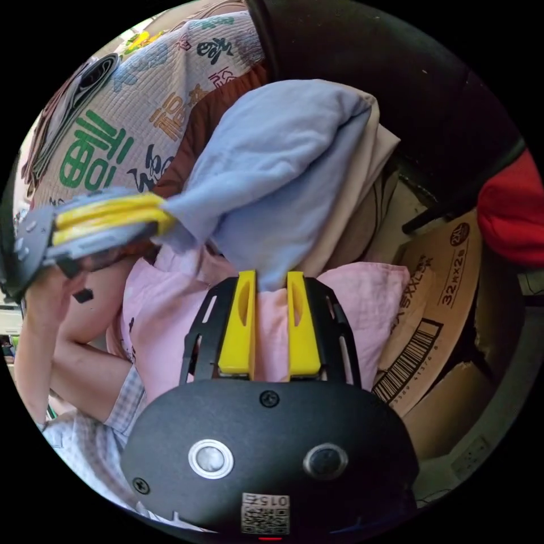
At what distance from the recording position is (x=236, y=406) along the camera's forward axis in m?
0.041

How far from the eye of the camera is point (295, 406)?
41 millimetres

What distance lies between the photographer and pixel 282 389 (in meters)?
0.046
